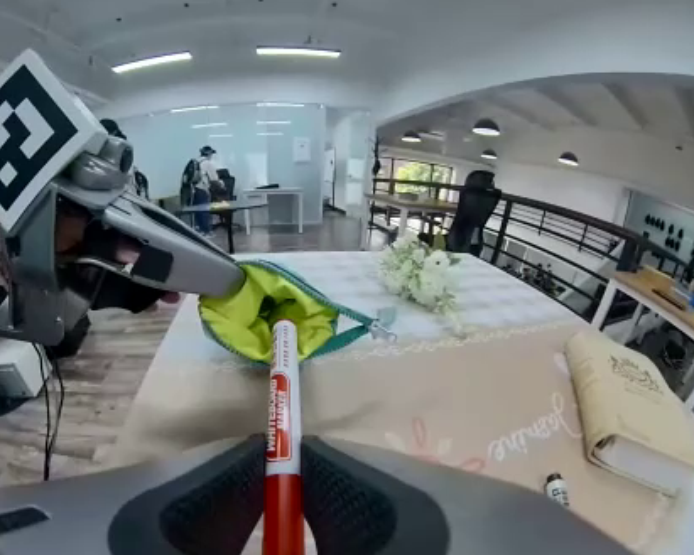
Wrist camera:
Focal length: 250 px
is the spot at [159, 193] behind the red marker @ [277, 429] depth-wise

yep

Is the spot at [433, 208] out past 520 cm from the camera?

nope

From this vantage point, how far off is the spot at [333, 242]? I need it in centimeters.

roughly 421.6 cm

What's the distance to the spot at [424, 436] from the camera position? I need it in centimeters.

roughly 20.4 cm

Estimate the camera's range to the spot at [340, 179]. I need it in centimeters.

roughly 540.5 cm

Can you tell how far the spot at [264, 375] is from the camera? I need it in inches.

roughly 9.7 in

